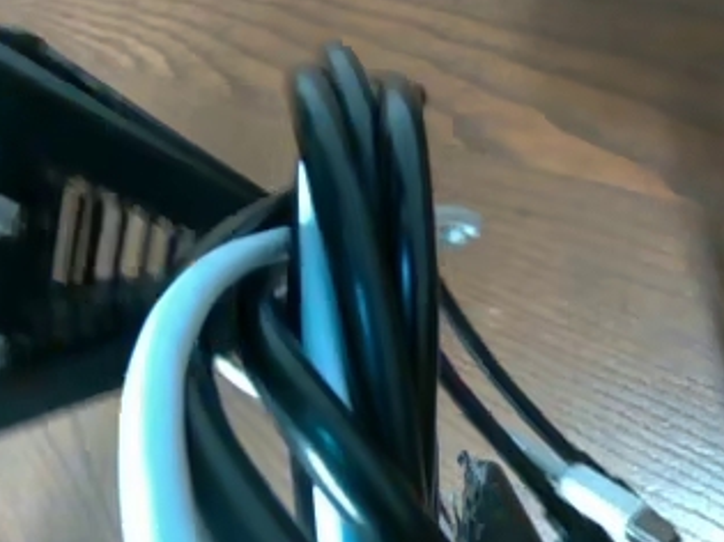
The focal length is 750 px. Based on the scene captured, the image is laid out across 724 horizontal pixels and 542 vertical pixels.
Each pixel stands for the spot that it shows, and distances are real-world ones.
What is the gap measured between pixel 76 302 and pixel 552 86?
0.189m

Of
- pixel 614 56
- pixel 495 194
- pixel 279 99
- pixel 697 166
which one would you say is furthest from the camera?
pixel 279 99

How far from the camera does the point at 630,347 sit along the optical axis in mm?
221

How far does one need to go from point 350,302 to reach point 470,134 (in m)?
0.203

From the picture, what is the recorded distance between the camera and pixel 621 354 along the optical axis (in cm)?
22.3

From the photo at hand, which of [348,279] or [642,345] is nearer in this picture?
[348,279]

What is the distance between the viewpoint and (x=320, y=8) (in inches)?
14.42

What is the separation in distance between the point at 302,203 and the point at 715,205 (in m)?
0.157

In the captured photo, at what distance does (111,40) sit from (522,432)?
44.2cm

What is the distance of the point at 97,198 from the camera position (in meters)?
0.120

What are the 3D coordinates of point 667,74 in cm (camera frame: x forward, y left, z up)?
(22.6, -9.5, 6.1)

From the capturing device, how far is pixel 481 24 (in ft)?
0.940

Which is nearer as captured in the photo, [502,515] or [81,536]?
[502,515]

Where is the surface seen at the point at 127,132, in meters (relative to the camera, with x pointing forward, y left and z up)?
(0.118, 0.036, 0.022)

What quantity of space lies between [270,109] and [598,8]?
0.186m

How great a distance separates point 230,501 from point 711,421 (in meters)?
0.172

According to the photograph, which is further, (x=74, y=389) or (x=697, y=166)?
(x=697, y=166)

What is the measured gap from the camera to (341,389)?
0.091 m

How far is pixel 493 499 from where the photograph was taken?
0.264 ft

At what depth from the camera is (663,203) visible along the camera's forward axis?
221 millimetres

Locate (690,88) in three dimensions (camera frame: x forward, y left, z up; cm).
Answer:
(22.0, -10.0, 5.6)

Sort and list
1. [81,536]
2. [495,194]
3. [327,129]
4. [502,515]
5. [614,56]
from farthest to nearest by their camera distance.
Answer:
1. [81,536]
2. [495,194]
3. [614,56]
4. [327,129]
5. [502,515]

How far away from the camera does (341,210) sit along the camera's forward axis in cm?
9.5
